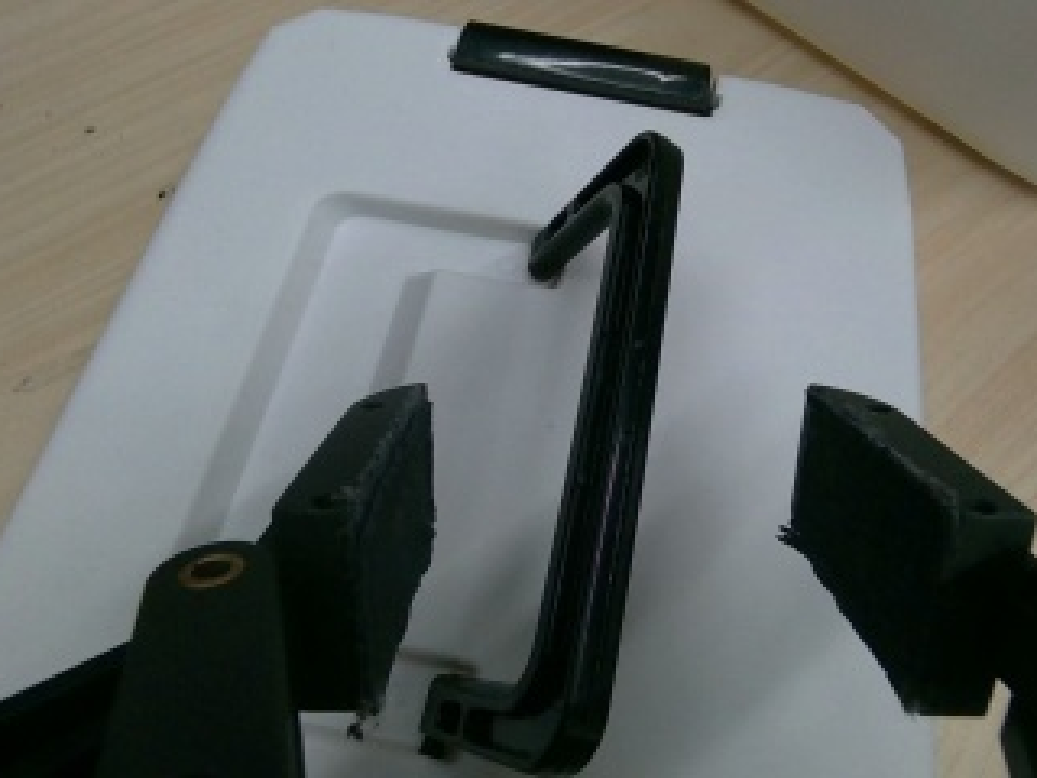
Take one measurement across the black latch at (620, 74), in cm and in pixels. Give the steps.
Actual size ≈ 6.8 cm
Edges: (459, 45), (714, 92)
Apparent size = √((714 - 459)² + (92 - 45)²) = 259 px
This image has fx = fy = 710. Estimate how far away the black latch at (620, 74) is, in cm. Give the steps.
Distance = focal length · actual size / apparent size = 710 · 6.8 / 259 = 18.6 cm
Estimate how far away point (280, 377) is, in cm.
15.2
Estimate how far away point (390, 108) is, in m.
0.18
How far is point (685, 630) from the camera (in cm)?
13.4
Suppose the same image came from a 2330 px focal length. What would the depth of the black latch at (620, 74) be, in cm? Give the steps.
Distance = focal length · actual size / apparent size = 2330 · 6.8 / 259 = 61.2 cm
